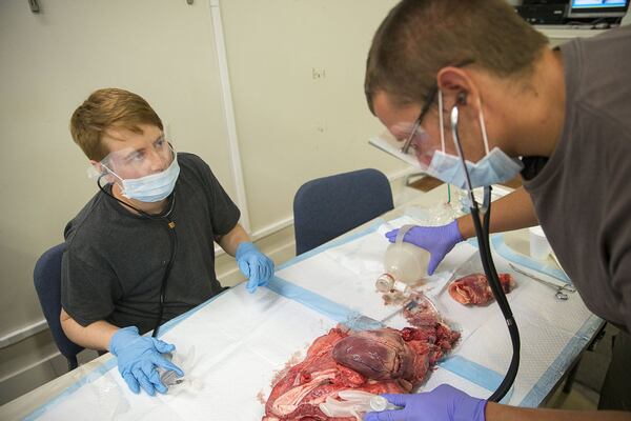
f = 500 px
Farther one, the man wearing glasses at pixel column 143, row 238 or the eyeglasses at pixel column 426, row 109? man wearing glasses
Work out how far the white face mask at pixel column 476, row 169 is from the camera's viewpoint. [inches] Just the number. 27.8
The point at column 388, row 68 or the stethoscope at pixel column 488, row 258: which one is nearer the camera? point at column 388, row 68
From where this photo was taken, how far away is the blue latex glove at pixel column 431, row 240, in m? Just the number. 1.105
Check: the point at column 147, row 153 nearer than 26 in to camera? no
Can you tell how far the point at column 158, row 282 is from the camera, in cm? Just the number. 110.6
